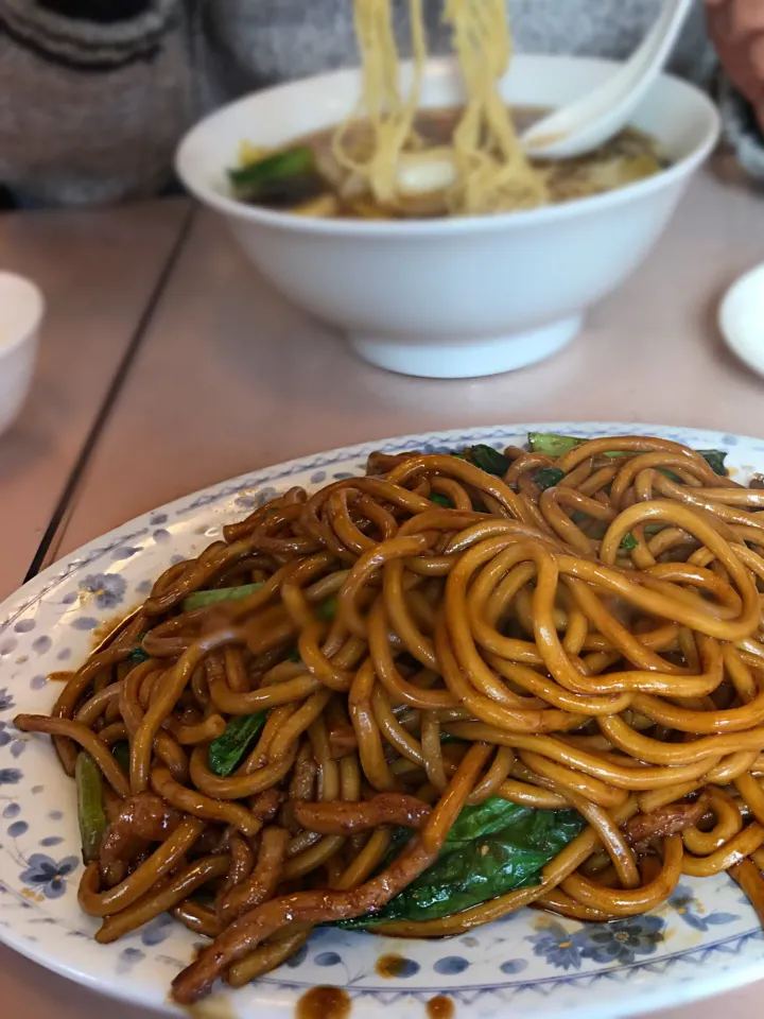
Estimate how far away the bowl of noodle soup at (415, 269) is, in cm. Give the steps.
Endpoints: (176, 174), (718, 123)
True span ≈ 21.3 cm
Span in pixels = sqrt((718 - 176)^2 + (174 - 123)^2) = 544 px
Focal length ≈ 1160 px
Distance = focal length * true span / span in pixels = 1160 * 21.3 / 544 = 45.4 cm
